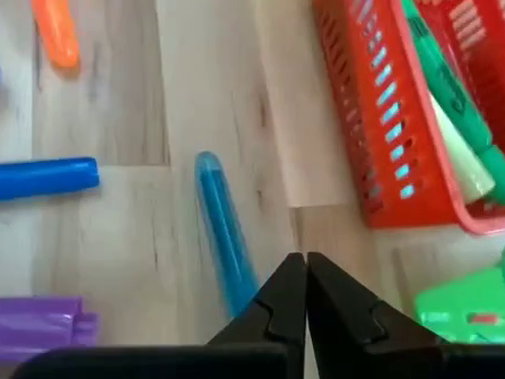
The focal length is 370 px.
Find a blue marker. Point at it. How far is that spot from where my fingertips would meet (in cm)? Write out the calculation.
Where the fingertips would meet: at (309, 264), depth: about 10.9 cm
Blue marker: at (233, 261), depth: about 12.6 cm
Forward = object depth - fingertip depth = 12.6 - 10.9 = 1.7 cm
Right of the fingertips: about -2.5 cm
Down from the fingertips: about 0.2 cm
Total distance = sqrt(forward^2 + right^2 + down^2) = sqrt(1.7^2 + (-2.5)^2 + 0.2^2) = 3.0 cm
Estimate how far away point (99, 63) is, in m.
0.14
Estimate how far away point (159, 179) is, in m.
0.13
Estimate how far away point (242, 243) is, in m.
0.13
